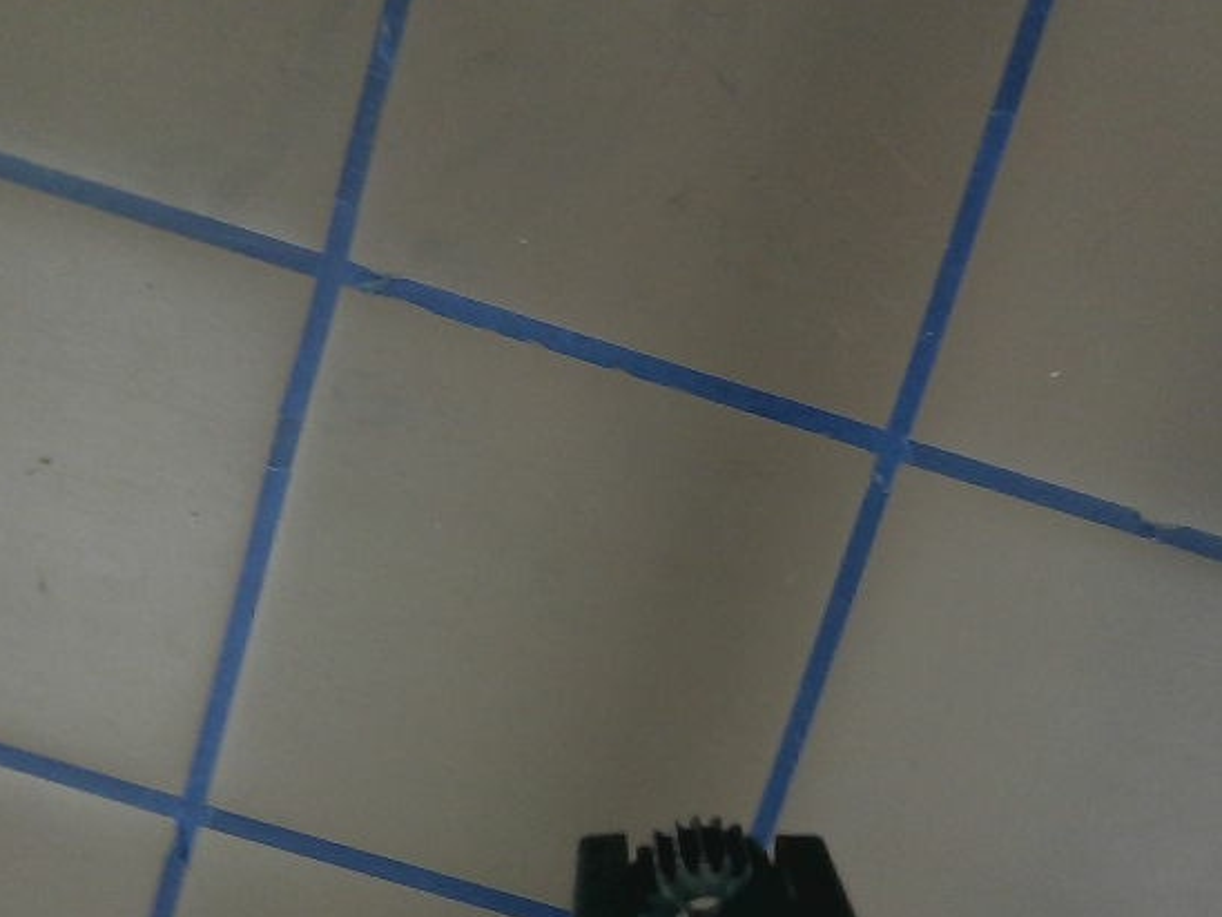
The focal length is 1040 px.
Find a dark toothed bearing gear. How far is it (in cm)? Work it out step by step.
Pixel: (705, 880)
Endpoints: (641, 902), (770, 902)
Size in the image = 770 - 641 = 129 px
Real size: about 1.7 cm
Depth = focal length * real size / size in the image = 1040 * 1.7 / 129 = 13.7 cm
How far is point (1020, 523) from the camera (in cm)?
43.4
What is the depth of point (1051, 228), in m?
0.41
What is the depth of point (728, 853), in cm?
14.6
